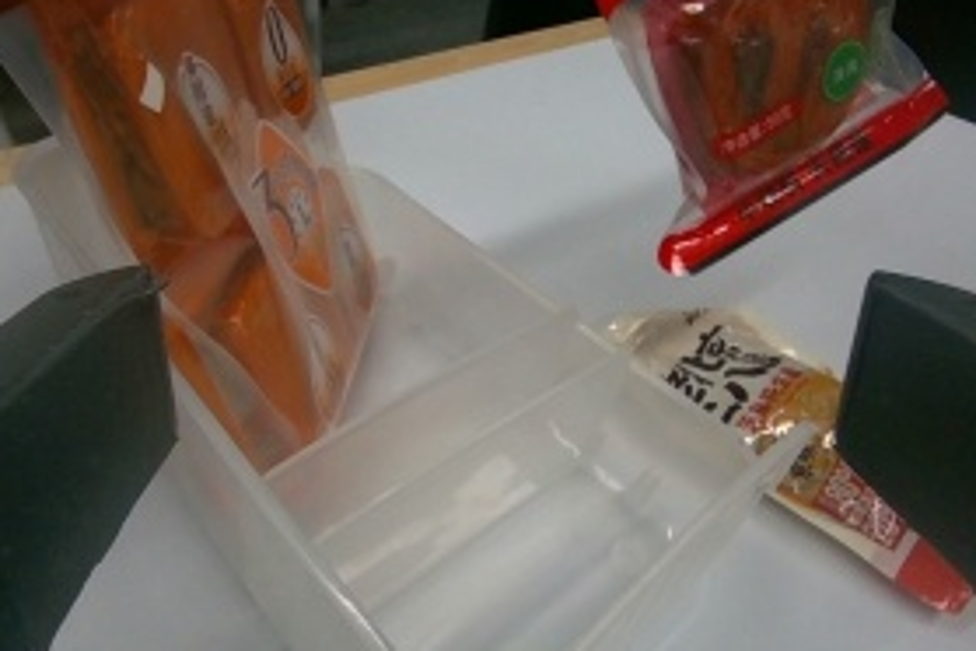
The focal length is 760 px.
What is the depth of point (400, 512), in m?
0.207
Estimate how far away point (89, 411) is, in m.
0.075
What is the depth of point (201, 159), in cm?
18.6
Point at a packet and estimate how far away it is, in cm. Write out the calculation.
Position in the image: (757, 390)
Edge pixels: (674, 311), (969, 600)
Size in pixels = sqrt((969 - 674)^2 + (600 - 311)^2) = 413 px
Real size ≈ 15.4 cm
Distance from the camera = focal length * real size / size in pixels = 760 * 15.4 / 413 = 28.3 cm
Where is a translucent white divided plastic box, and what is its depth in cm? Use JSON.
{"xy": [474, 547], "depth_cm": 25.8}
